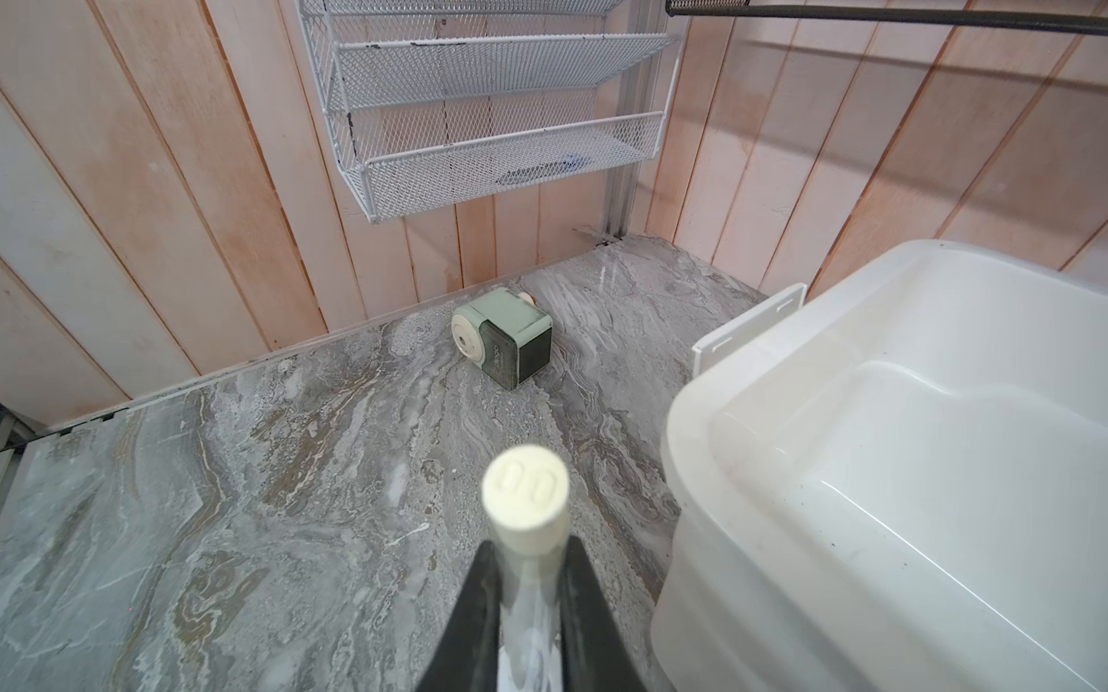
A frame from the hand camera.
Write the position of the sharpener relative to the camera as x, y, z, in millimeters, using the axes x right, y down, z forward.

(-22, -7, 337)

